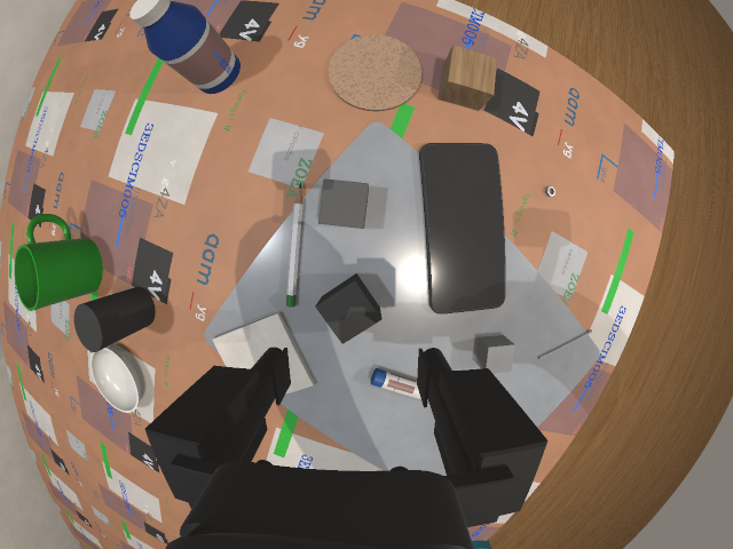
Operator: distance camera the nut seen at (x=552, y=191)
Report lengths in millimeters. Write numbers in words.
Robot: two hundred sixty-three millimetres
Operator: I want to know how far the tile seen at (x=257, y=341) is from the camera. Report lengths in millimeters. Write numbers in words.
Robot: two hundred eighty millimetres
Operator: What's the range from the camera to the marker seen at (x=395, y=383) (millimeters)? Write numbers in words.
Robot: two hundred seventy-six millimetres
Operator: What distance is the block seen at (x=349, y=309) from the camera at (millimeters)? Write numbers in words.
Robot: two hundred forty-two millimetres
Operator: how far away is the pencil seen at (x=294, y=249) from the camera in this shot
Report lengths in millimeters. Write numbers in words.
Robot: two hundred sixty-six millimetres
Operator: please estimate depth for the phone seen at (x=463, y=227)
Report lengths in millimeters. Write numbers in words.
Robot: two hundred sixty-two millimetres
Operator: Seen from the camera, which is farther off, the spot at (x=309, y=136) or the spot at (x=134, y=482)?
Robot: the spot at (x=134, y=482)
